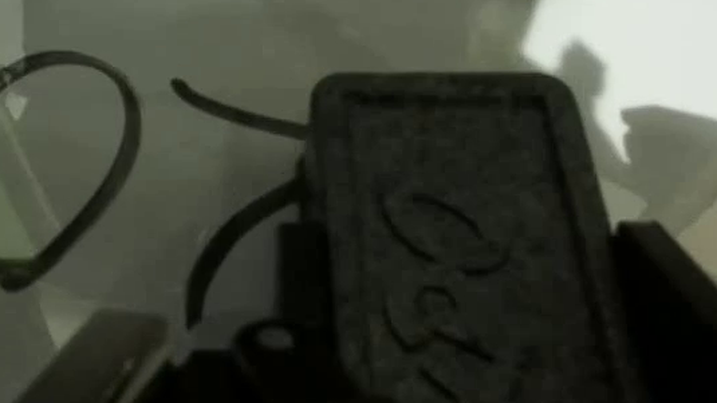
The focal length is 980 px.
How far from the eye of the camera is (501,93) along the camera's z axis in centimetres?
18.8

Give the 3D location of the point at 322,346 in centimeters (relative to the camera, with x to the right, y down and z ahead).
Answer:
(-0.5, 1.8, 12.3)

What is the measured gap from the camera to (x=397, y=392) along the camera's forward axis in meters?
0.146

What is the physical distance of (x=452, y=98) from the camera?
0.187 meters

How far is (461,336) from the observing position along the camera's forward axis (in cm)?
15.2

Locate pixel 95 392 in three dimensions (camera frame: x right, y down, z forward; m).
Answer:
(-0.029, 0.021, 0.108)

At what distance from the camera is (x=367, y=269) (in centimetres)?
15.9

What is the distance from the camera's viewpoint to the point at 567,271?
6.41 inches

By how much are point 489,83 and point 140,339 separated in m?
0.097

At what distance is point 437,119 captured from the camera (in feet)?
0.602

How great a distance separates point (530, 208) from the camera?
0.172 metres

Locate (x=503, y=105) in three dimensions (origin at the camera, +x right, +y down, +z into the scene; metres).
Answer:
(0.027, -0.018, 0.187)

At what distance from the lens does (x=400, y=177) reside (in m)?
0.173
